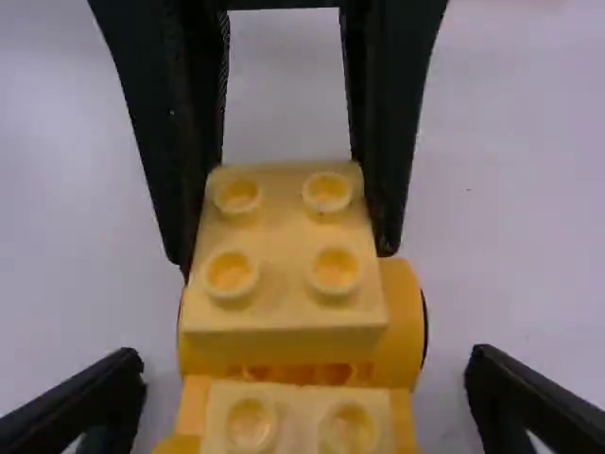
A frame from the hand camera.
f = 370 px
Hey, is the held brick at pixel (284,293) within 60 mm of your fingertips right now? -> Yes
